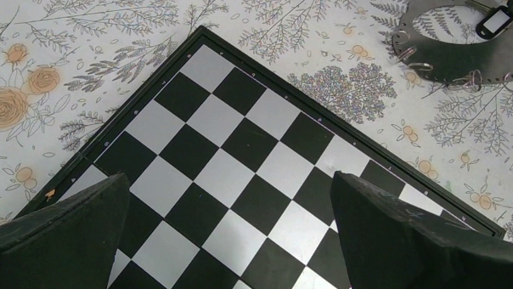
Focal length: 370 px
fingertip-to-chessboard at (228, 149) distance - 151 mm
